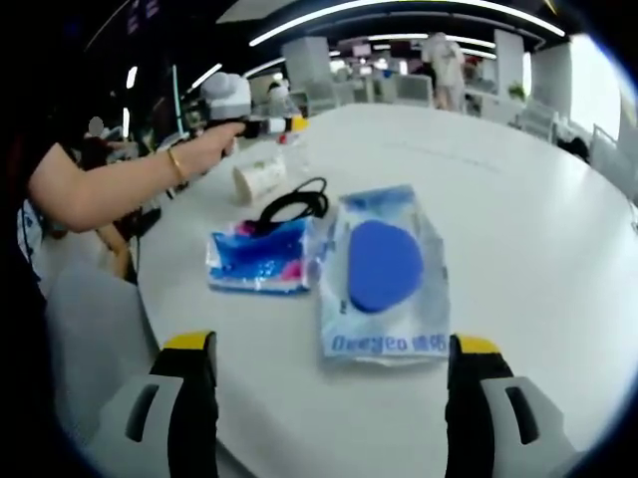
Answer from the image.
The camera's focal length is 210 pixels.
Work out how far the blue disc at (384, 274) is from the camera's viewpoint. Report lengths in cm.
19.1 centimeters.

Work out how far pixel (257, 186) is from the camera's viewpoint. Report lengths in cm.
32.7 centimeters.

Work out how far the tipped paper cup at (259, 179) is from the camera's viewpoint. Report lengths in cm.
32.7 centimeters.

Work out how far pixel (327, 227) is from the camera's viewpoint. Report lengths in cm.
26.2 centimeters.

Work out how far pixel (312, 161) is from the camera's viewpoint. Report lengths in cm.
43.6 centimeters.

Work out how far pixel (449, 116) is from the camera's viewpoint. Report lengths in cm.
63.9 centimeters.

